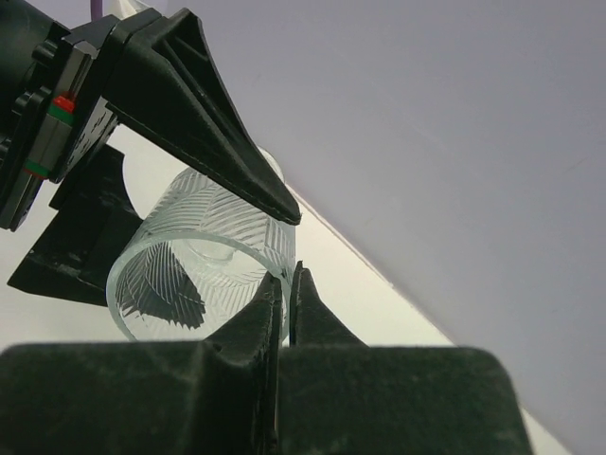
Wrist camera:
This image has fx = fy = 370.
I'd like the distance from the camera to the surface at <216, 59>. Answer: It's 0.653 m away.
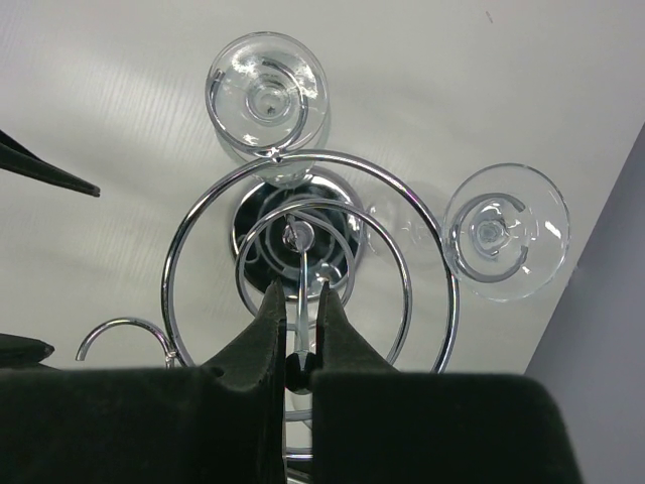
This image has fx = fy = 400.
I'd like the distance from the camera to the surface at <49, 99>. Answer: It's 0.398 m away.
